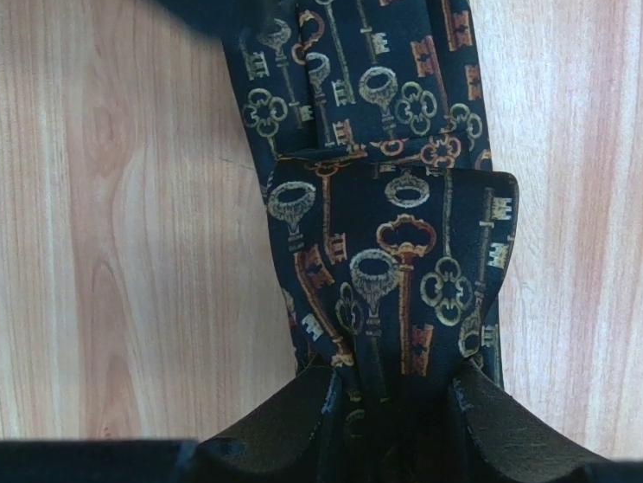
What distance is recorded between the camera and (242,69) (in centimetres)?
15.2

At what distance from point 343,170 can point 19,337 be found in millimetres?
111

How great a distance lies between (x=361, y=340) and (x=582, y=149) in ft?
0.29

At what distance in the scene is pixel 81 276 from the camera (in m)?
0.17

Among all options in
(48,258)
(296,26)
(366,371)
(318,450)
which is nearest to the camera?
(318,450)

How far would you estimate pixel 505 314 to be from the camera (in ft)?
0.52

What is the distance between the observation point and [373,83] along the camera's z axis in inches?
5.75

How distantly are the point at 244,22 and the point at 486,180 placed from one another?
6.2cm

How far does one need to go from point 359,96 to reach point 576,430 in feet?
0.38

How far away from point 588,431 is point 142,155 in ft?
0.50

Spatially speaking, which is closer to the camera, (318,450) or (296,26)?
(318,450)

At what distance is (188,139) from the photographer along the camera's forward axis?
0.16 meters

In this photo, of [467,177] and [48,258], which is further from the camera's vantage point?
[48,258]

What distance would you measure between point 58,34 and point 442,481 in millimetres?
151

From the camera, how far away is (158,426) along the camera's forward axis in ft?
0.56

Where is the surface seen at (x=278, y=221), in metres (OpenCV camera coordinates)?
(-0.009, -0.004, 0.130)

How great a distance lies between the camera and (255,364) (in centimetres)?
16.6

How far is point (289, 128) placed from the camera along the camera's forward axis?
152 millimetres

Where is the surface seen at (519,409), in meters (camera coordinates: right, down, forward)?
(0.032, 0.027, 0.087)

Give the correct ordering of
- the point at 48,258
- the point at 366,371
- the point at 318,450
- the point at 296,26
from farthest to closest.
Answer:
1. the point at 48,258
2. the point at 296,26
3. the point at 366,371
4. the point at 318,450

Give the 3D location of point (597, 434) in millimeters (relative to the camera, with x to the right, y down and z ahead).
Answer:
(83, 58, 157)

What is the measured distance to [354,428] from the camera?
0.382 feet
